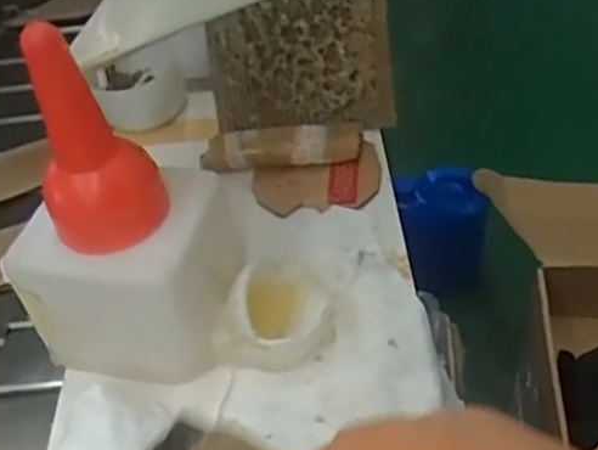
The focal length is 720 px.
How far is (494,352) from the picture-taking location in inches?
47.77

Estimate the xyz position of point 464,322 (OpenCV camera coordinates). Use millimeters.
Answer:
(283, 167, 1221)

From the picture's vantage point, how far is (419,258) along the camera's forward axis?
1256 millimetres

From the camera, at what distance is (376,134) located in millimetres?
661

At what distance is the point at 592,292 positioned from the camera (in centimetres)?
77.9

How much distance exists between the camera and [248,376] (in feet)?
1.626

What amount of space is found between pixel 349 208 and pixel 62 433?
27.8 centimetres

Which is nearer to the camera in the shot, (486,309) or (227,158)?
(227,158)

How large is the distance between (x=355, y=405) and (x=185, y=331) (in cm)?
12.1

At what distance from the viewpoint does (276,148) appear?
2.060 feet

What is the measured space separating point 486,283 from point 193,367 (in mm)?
893

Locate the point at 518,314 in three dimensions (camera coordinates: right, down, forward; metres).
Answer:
(0.399, 0.163, 1.301)

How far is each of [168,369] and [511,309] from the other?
93.5 centimetres

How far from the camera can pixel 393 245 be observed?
1.863 ft

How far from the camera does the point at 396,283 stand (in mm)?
537

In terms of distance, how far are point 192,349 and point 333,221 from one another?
16.8cm

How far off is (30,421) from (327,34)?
0.397 metres

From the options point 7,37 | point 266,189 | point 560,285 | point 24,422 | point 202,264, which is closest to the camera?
point 202,264

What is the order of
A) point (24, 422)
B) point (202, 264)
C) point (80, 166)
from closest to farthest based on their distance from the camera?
1. point (80, 166)
2. point (202, 264)
3. point (24, 422)

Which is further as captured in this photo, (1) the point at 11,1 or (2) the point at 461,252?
(2) the point at 461,252

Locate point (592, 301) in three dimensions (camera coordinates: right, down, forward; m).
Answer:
(0.324, 0.084, 0.788)

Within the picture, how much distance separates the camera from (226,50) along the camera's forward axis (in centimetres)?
66.4

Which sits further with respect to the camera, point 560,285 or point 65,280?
point 560,285
